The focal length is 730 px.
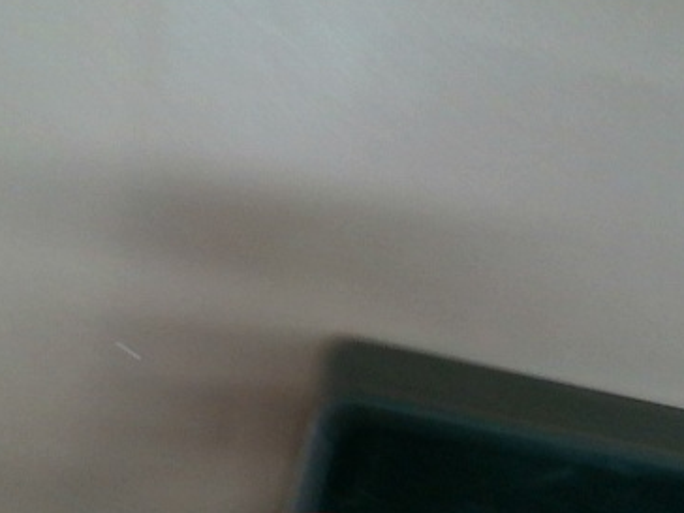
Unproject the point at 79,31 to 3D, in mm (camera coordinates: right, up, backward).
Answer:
(-111, 95, -307)

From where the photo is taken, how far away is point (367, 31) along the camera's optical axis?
0.319 metres

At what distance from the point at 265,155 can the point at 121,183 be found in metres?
0.065

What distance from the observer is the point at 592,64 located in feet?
1.088

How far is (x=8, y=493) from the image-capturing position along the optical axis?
346 mm

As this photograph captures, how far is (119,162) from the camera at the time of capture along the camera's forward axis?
32.0cm

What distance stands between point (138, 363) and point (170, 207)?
7.6cm

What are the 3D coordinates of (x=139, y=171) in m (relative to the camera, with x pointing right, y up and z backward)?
(-0.089, 0.037, -0.322)

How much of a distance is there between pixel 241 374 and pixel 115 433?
0.221ft

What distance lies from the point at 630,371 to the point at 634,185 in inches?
3.67

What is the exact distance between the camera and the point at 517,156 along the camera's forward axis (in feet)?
1.106

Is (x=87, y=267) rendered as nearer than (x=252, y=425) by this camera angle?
Yes

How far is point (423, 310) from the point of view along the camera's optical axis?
348 mm

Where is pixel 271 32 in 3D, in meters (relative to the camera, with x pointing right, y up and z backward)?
(-0.030, 0.096, -0.315)

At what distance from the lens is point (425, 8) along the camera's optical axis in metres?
0.320

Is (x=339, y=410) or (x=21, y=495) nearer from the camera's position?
(x=339, y=410)

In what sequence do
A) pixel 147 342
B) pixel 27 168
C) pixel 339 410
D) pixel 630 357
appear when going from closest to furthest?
pixel 339 410, pixel 27 168, pixel 147 342, pixel 630 357

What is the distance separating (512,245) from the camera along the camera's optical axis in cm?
34.5

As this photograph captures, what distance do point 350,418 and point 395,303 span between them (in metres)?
0.104

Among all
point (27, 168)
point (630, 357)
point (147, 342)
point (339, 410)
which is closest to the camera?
point (339, 410)

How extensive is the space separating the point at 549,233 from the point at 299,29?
0.148m

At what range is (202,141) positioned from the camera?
0.322 meters

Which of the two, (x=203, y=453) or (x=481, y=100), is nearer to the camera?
(x=481, y=100)
